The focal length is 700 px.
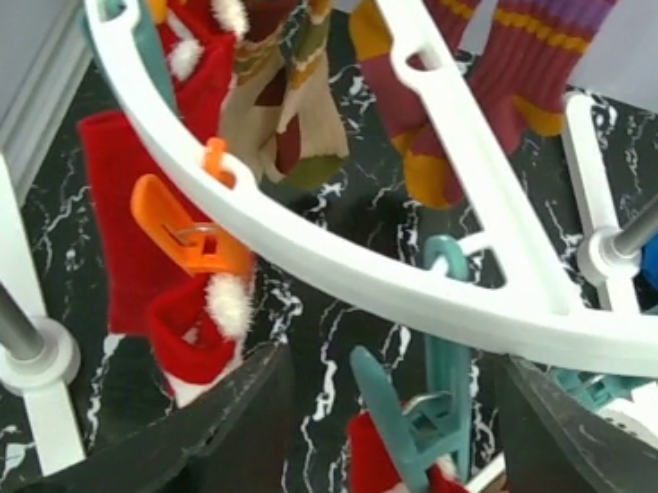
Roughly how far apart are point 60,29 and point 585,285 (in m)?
0.56

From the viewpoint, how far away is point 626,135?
29.39 inches

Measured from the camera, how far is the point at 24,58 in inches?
26.64

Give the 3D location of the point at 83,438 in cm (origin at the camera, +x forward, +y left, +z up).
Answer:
(55.2, 18.7, -14.8)

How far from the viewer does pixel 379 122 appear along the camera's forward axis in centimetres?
70.7

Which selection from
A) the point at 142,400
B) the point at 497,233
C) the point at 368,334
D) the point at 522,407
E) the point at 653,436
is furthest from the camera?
the point at 368,334

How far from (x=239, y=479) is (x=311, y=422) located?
0.49 m

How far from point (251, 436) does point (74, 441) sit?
47.5cm

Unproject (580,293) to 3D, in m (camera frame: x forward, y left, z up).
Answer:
(0.655, -0.243, -0.045)

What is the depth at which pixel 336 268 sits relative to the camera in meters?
0.15

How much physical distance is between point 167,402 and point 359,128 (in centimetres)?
31.8

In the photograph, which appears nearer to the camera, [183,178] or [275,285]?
[183,178]

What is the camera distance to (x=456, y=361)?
0.16 metres

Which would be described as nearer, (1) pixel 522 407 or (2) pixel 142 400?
(1) pixel 522 407

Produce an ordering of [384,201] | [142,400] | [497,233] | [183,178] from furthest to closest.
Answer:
[384,201], [142,400], [183,178], [497,233]

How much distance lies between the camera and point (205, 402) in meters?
0.11

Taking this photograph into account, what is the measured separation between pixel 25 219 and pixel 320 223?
0.25m

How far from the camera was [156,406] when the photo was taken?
22.36 inches

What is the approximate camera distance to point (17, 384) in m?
0.54

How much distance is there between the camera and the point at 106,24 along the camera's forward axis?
20.8 centimetres

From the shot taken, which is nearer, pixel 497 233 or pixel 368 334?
pixel 497 233

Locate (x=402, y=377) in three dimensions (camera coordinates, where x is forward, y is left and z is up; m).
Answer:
(0.602, -0.064, -0.114)

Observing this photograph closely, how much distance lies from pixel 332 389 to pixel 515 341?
0.46 meters
